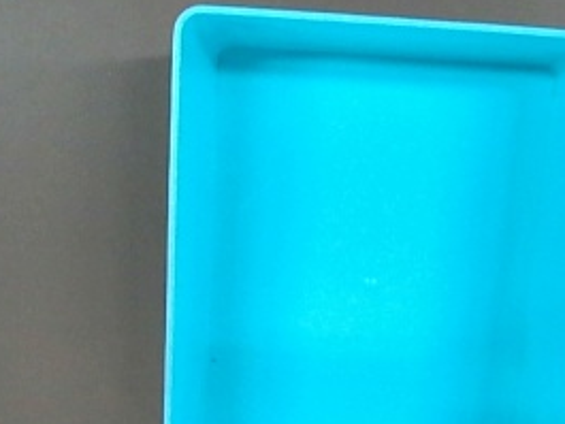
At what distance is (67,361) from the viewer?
562 mm

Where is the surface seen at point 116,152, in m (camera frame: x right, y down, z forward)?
(-0.107, -0.037, 0.547)

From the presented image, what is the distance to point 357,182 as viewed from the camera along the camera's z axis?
0.538 meters

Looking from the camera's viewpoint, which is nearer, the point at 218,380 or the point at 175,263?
the point at 175,263

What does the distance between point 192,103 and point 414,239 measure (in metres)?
0.173

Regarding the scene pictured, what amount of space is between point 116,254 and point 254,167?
109mm

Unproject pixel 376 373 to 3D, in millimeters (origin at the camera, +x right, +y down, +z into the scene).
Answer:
(64, 110, 549)

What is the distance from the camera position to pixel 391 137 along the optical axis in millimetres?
535

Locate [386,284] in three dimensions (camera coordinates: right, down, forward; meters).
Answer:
(0.069, 0.048, 0.543)

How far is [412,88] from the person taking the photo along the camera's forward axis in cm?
53.1

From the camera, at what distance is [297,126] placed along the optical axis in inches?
21.14

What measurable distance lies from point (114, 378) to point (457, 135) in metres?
0.281

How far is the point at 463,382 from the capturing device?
0.546 meters

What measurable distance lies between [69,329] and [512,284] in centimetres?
29.8

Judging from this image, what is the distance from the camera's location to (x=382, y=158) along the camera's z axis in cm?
53.6

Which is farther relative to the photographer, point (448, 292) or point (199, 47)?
point (448, 292)

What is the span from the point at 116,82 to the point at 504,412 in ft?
1.101

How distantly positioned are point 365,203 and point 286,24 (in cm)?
13.7

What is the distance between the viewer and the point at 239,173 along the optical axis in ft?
1.777

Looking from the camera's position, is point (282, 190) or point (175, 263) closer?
point (175, 263)

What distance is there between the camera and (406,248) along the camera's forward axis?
0.541 m
